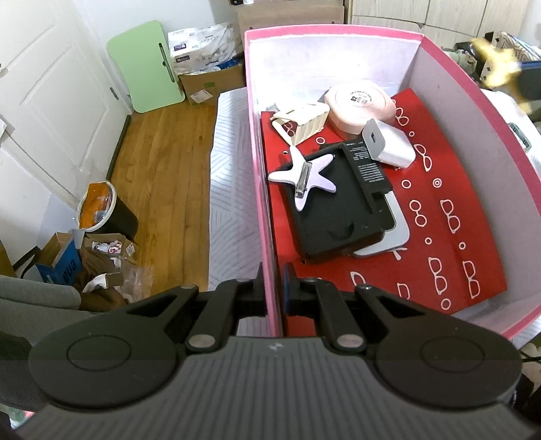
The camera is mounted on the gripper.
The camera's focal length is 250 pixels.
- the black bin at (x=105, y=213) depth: 32.0 inches
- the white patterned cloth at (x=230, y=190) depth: 9.3 inches
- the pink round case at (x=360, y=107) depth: 9.1 inches
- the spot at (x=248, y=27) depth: 33.5 inches
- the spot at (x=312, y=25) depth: 7.8 inches
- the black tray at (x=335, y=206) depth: 7.1 inches
